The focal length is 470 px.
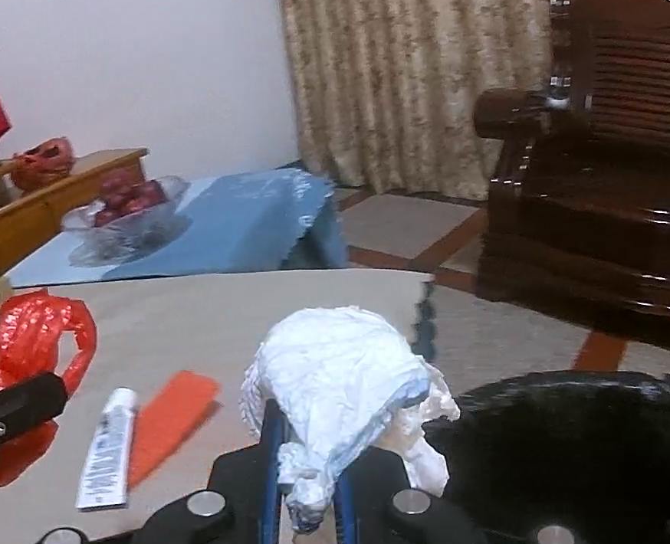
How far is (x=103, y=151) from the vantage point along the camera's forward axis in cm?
179.4

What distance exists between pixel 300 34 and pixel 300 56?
13.1 cm

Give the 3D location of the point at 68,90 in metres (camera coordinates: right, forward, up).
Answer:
(-1.093, 1.632, 0.772)

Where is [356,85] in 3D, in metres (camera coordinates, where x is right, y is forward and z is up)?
(0.125, 2.381, 0.997)

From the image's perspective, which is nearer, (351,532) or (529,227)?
(351,532)

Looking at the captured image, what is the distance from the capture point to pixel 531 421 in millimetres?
337

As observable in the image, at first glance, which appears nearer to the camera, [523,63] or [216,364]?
[216,364]

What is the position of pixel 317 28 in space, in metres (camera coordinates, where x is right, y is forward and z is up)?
(-0.079, 2.375, 1.356)

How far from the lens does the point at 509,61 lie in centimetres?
185.4

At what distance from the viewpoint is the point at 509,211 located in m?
1.27

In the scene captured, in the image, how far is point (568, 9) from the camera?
4.622 feet

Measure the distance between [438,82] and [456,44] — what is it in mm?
217

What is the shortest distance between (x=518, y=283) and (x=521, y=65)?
42.52 inches

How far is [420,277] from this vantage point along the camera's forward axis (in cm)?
62.6

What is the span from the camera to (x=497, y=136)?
1246 mm

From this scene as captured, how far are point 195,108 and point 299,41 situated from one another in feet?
2.56

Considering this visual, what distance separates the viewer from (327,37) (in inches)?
92.75

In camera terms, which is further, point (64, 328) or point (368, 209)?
point (368, 209)

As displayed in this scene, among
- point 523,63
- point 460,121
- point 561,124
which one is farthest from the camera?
point 460,121

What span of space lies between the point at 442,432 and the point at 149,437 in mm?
246

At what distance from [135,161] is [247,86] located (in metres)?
1.04

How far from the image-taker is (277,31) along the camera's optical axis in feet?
8.11

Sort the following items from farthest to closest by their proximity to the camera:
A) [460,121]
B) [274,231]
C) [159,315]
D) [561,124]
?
[460,121], [561,124], [274,231], [159,315]
